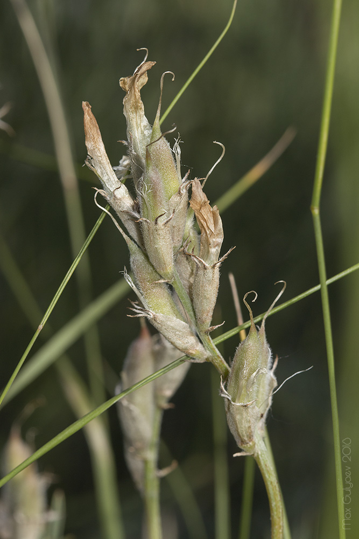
* **est. length of the green seed pod at (250, 385):** 0.02 m
* **the green seed pod at (250, 385) depth value:** 0.07 m
